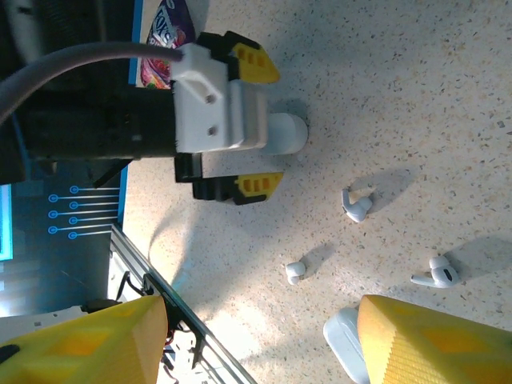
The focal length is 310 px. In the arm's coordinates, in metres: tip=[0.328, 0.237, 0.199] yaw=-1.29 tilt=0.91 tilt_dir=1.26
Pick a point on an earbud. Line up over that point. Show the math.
Earbud: at (356, 211)
Spot straight below the gripper: (453, 242)
Gap right in the picture ≈ -0.068 m
Gap up in the picture ≈ 0.020 m
Picture right, in the arm's axes = (cos(yaw), sin(yaw)) = (cos(-1.29), sin(-1.29)) = (0.277, -0.961)
Picture up, in the arm's axes = (-sin(yaw), cos(yaw)) = (0.961, 0.277)
Move = gap right × picture right + gap up × picture up = -0.068 × (0.277, -0.961) + 0.020 × (0.961, 0.277) = (0.000, 0.071) m
Target = tip + move = (0.328, 0.237) + (0.000, 0.071) = (0.328, 0.308) m
Length of the move = √(0.000² + 0.071²) = 0.071 m
Lined up before moving (within 0.02 m)? 0.071 ≥ 0.02, so no
